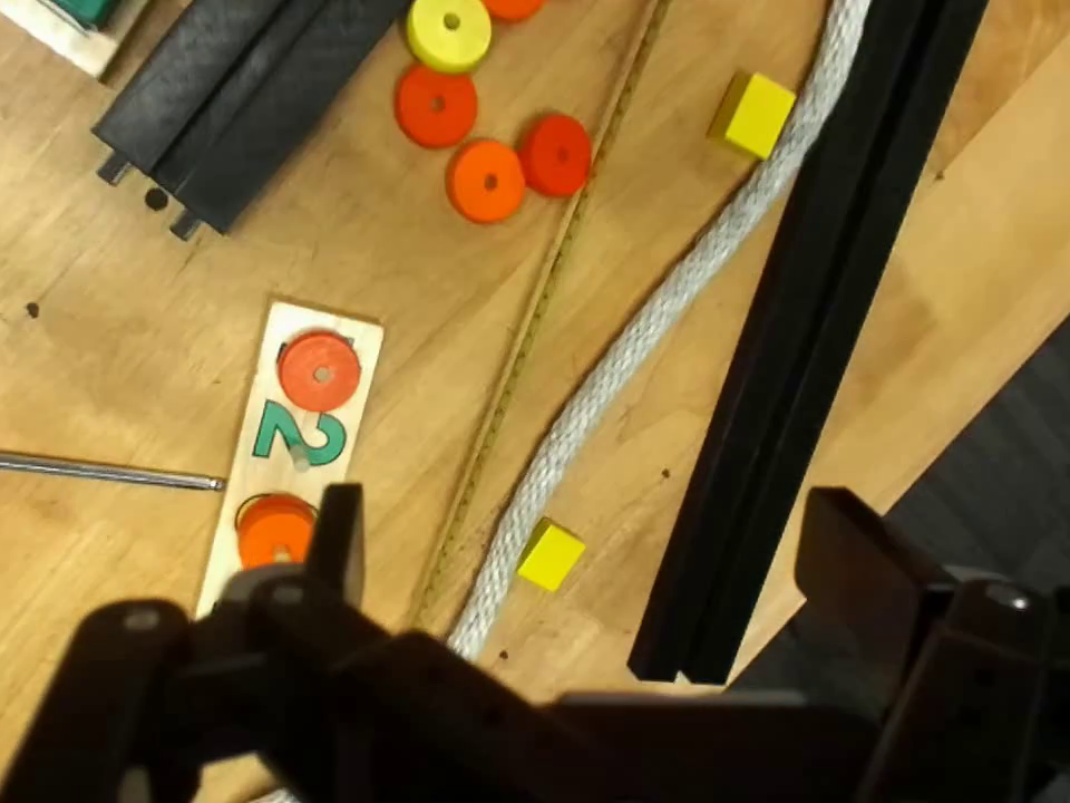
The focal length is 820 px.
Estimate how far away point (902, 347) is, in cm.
47.7
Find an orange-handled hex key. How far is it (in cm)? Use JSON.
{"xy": [26, 460], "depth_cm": 35.5}
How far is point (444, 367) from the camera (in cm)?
40.3
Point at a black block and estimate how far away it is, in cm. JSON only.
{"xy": [262, 100], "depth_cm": 33.1}
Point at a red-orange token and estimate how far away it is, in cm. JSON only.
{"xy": [304, 386], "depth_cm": 36.5}
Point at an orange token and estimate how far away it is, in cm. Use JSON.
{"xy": [272, 529], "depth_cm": 37.1}
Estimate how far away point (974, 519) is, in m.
1.820
